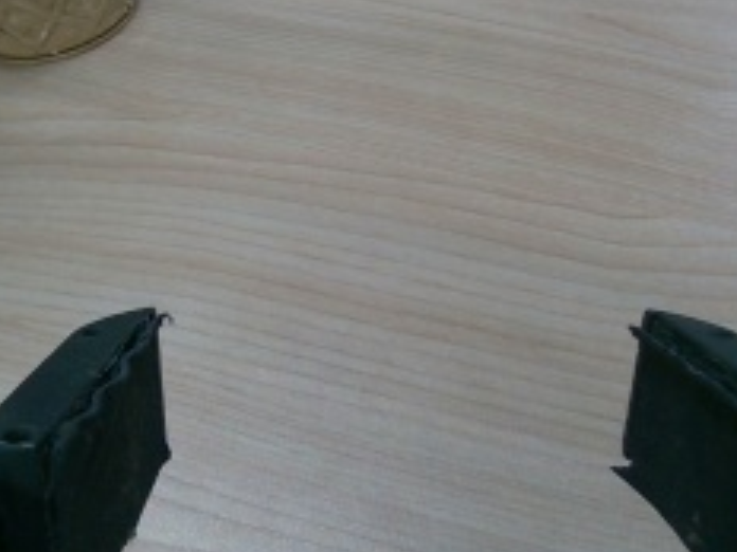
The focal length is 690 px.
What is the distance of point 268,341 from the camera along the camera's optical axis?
179 millimetres

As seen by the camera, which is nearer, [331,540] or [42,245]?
[331,540]

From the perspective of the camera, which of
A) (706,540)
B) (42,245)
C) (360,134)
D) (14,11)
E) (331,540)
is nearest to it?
(706,540)

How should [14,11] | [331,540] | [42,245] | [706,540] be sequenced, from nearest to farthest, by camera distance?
[706,540]
[331,540]
[42,245]
[14,11]

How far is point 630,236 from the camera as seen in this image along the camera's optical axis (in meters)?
0.19

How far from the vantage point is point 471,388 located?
0.17 meters

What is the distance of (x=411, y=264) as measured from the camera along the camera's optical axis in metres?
0.19

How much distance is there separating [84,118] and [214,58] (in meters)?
0.05

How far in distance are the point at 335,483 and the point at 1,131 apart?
0.18 metres

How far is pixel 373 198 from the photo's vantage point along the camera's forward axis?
208 millimetres

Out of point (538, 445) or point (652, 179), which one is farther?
point (652, 179)

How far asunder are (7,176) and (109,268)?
0.06m

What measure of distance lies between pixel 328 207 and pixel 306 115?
0.04 m

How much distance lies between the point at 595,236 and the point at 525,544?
0.09 m

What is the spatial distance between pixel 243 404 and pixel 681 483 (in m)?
0.11

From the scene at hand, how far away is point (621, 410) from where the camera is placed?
0.531 feet

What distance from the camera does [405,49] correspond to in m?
0.25

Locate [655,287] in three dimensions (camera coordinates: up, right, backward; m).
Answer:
(-0.003, 0.075, -0.183)

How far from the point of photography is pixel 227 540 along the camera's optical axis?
14.7cm

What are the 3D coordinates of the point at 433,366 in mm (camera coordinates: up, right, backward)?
(-23, 16, -172)

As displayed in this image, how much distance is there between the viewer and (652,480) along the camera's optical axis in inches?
3.78

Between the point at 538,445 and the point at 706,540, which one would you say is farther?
the point at 538,445

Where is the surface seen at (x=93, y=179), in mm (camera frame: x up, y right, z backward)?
(31, -89, -220)
